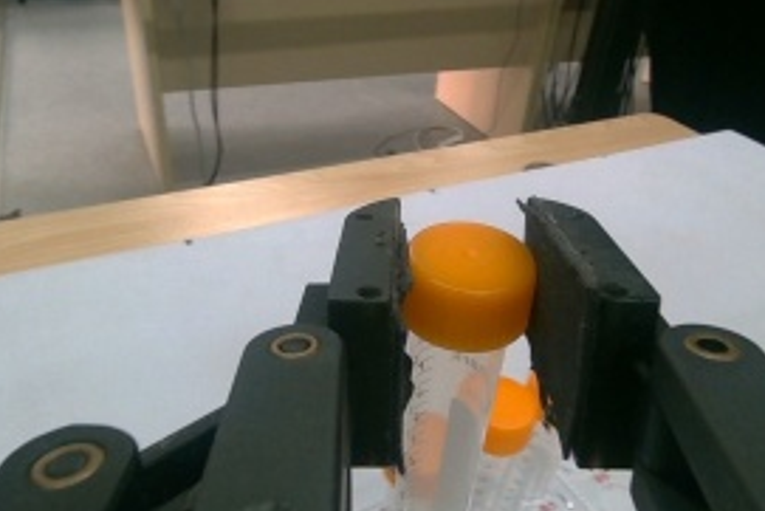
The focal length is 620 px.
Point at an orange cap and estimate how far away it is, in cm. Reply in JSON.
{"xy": [470, 300], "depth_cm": 9.2}
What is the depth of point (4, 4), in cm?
324.6
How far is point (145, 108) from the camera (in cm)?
173.2
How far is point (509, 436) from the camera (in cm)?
16.7
